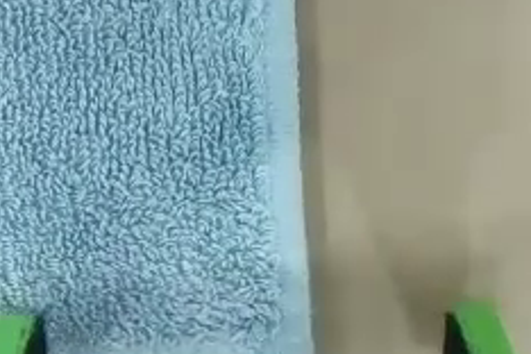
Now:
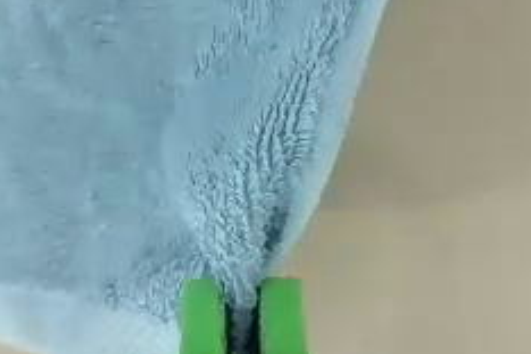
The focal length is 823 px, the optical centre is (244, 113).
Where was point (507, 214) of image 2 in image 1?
[361, 295]
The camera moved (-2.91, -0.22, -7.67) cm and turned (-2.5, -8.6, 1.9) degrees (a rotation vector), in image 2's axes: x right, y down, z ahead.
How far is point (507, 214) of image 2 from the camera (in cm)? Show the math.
In image 1: (361, 295)
Lens distortion: too large to triangulate
Depth by eye ≈ 22.3 cm
